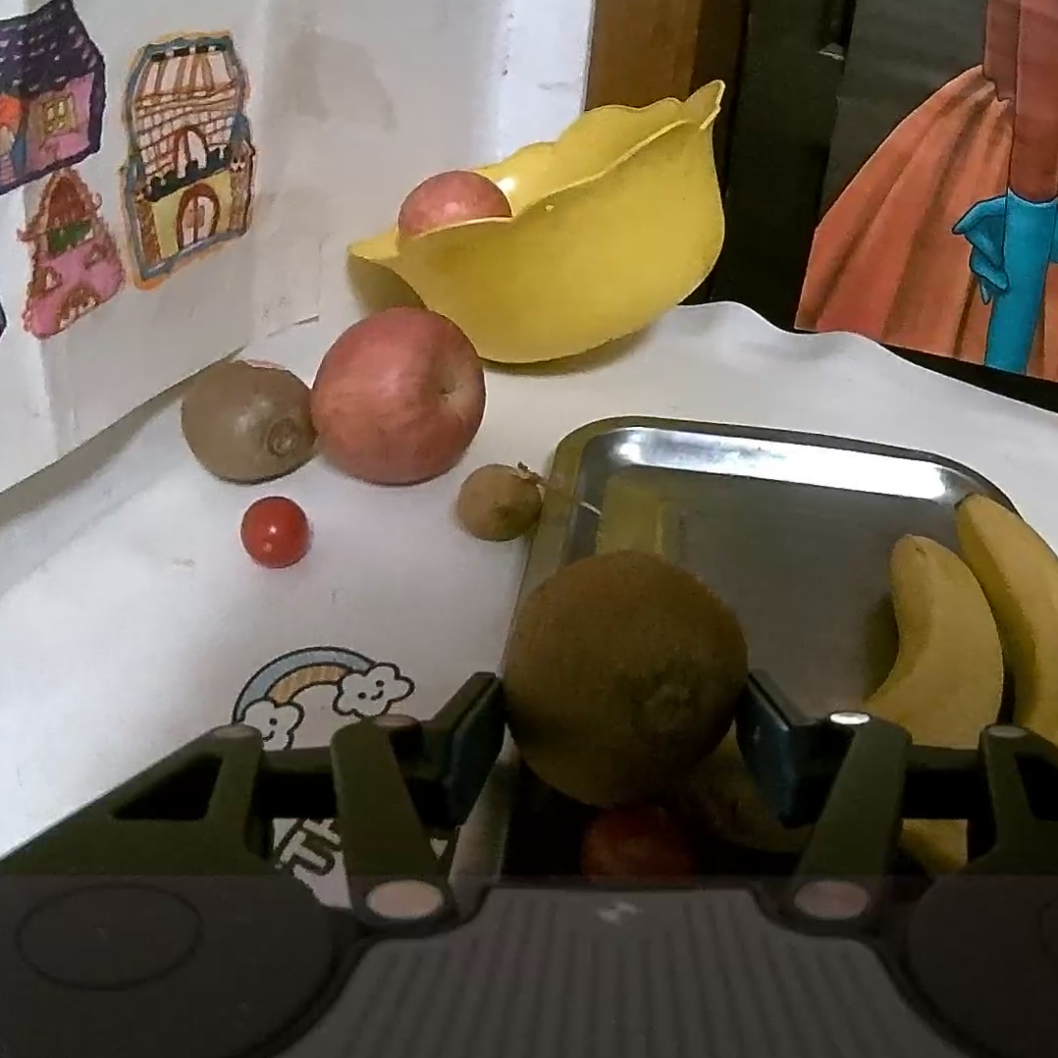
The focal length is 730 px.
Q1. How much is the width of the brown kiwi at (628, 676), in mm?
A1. Roughly 52 millimetres.

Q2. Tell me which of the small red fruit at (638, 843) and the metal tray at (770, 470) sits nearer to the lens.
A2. The small red fruit.

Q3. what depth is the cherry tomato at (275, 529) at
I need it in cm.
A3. Roughly 22.9 centimetres.

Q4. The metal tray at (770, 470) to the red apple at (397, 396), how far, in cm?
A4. Roughly 16.6 centimetres.

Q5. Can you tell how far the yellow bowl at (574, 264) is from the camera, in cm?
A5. Roughly 32.1 centimetres.

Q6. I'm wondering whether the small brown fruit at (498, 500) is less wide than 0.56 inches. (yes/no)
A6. No.

